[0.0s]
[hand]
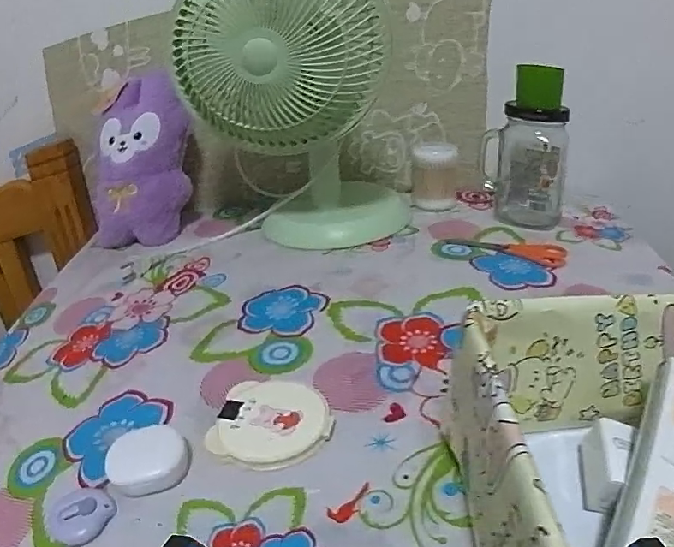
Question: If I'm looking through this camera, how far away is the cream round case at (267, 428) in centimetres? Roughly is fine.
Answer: 31

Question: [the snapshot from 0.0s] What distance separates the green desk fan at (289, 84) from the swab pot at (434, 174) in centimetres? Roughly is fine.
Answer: 24

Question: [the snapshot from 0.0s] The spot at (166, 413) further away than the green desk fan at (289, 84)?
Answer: no

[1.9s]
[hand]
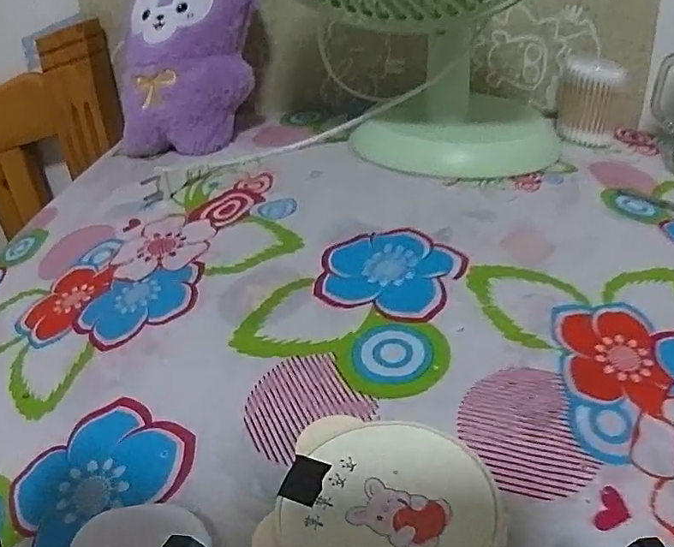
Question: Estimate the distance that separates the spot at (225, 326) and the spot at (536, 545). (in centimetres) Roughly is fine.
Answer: 17

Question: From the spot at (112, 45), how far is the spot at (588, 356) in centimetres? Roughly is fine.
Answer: 56

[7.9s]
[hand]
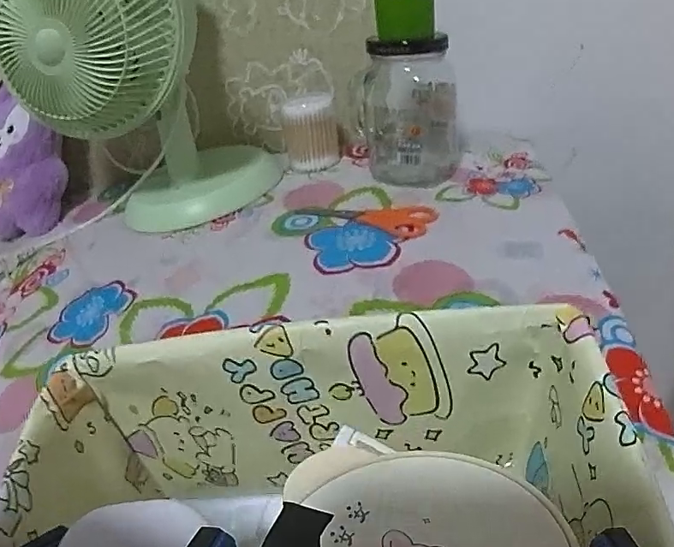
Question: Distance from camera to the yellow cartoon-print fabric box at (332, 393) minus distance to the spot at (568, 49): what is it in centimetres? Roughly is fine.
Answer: -34

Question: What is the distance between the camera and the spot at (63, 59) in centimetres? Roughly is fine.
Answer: 37

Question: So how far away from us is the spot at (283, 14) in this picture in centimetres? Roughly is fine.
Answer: 54

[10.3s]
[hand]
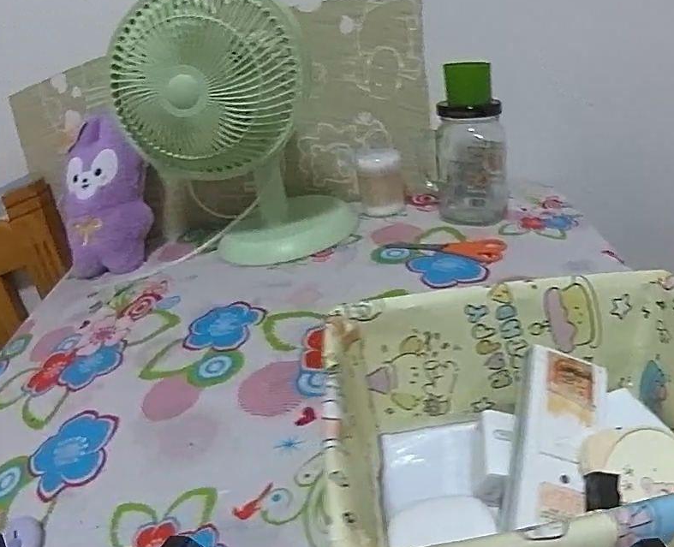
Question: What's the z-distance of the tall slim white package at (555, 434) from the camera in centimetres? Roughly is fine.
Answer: 22

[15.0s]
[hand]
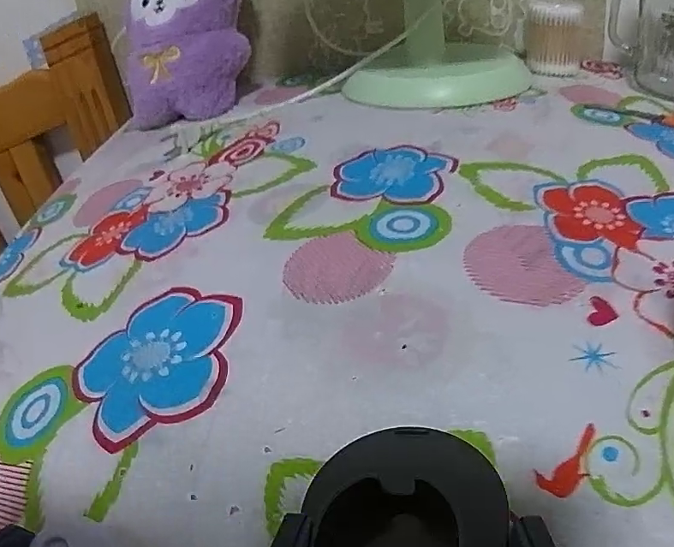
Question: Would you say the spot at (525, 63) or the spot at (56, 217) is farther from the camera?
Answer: spot at (525, 63)

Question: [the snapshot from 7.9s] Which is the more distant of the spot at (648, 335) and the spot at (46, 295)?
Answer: spot at (648, 335)

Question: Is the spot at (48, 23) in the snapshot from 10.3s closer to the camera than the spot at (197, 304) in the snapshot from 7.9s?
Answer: no

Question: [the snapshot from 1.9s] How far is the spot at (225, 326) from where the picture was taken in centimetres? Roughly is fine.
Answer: 25

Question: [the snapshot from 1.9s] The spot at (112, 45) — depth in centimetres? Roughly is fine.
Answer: 52

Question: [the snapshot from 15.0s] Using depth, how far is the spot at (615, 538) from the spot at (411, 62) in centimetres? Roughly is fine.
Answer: 43

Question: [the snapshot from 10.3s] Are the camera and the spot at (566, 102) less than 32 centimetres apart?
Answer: no

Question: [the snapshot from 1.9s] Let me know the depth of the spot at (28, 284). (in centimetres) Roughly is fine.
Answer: 32

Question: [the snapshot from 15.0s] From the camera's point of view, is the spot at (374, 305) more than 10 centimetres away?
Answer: yes

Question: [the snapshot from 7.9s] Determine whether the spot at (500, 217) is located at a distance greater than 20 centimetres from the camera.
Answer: yes

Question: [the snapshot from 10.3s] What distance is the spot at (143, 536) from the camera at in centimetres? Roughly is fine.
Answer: 27

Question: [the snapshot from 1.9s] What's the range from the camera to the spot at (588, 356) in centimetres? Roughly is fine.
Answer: 21

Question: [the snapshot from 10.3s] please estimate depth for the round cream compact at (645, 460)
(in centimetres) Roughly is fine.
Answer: 20

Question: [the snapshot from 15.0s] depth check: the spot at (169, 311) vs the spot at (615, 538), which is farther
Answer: spot at (169, 311)

